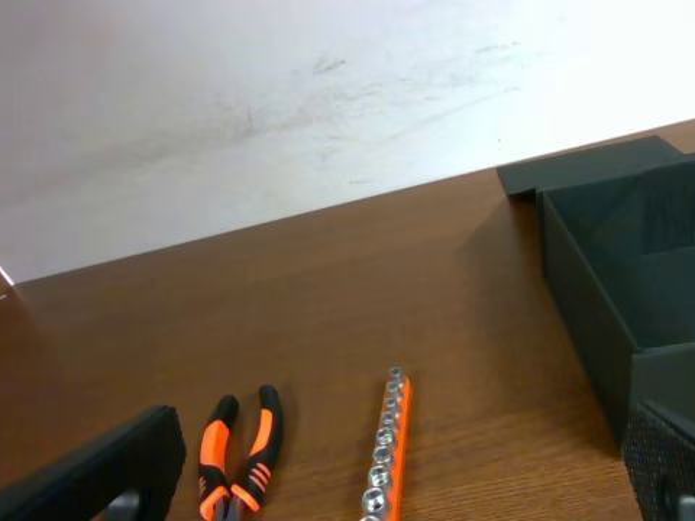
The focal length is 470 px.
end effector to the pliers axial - 125 mm
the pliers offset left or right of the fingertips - 88 mm left
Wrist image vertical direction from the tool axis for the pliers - down
